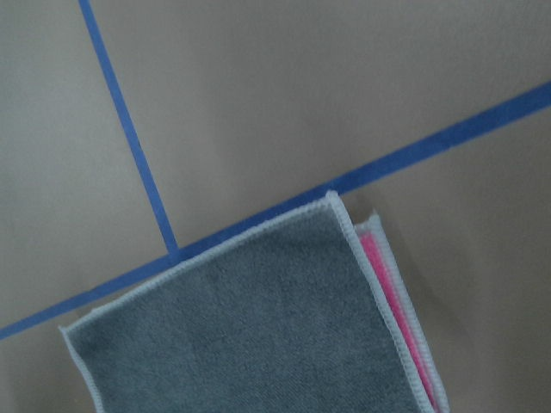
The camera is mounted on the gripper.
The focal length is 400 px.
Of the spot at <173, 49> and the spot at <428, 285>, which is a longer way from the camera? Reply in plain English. The spot at <173, 49> lies farther out.
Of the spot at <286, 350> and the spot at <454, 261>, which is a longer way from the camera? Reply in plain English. The spot at <286, 350> lies farther out.
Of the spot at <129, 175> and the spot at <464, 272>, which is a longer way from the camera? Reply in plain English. The spot at <129, 175> lies farther out.
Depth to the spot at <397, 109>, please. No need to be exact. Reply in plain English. I'd say 0.20 meters.
